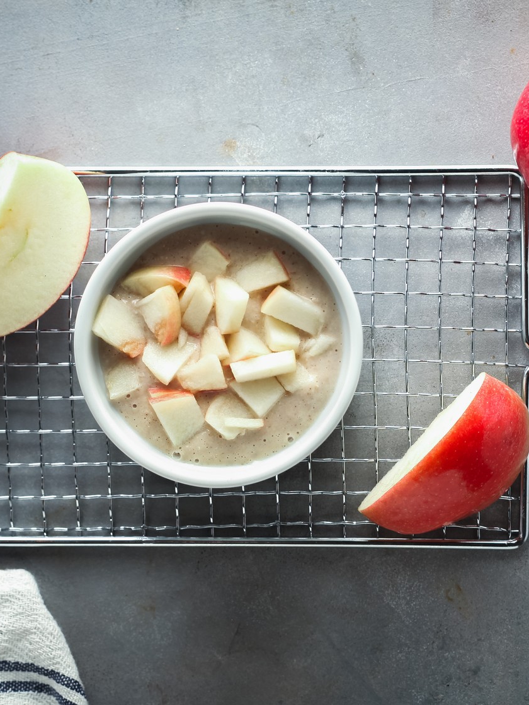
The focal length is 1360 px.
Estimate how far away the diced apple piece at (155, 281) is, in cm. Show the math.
Endpoints: (121, 284), (191, 276)
Real span: about 2.4 cm
Span in pixels = sqrt((191 - 121)^2 + (284 - 276)^2) = 70 px
Depth = focal length * real span / span in pixels = 1360 * 2.4 / 70 = 46.6 cm
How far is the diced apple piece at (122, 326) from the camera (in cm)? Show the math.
Endpoints: (97, 312), (146, 342)
Real span: about 1.9 cm
Span in pixels = sqrt((146 - 97)^2 + (342 - 312)^2) = 57 px
Depth = focal length * real span / span in pixels = 1360 * 1.9 / 57 = 45.3 cm
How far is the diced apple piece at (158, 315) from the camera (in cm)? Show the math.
Endpoints: (152, 293), (176, 339)
Real span: about 1.8 cm
Span in pixels = sqrt((176 - 152)^2 + (339 - 293)^2) = 52 px
Depth = focal length * real span / span in pixels = 1360 * 1.8 / 52 = 47.1 cm
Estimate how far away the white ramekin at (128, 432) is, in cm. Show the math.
Endpoints: (74, 345), (362, 345)
Real span: about 9.6 cm
Span in pixels = 362 - 74 = 288 px
Depth = focal length * real span / span in pixels = 1360 * 9.6 / 288 = 45.3 cm
